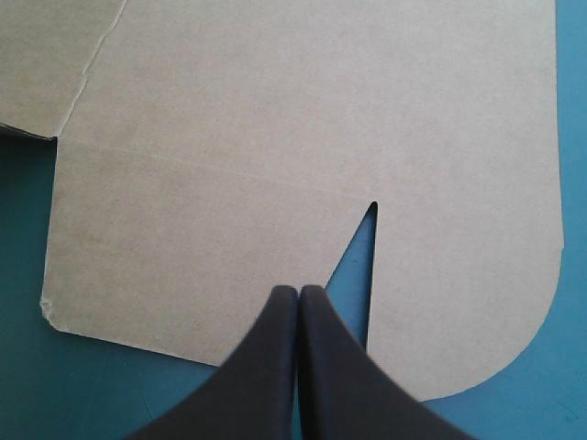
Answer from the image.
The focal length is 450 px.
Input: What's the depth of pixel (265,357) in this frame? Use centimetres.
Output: 8.3 centimetres.
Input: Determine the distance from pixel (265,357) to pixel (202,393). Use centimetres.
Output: 1.5 centimetres.
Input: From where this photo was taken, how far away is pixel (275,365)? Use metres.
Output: 0.080 metres.
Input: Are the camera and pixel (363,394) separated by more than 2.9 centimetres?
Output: Yes.
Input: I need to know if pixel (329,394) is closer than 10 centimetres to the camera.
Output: Yes.
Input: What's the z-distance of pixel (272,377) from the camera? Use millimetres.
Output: 76 millimetres.
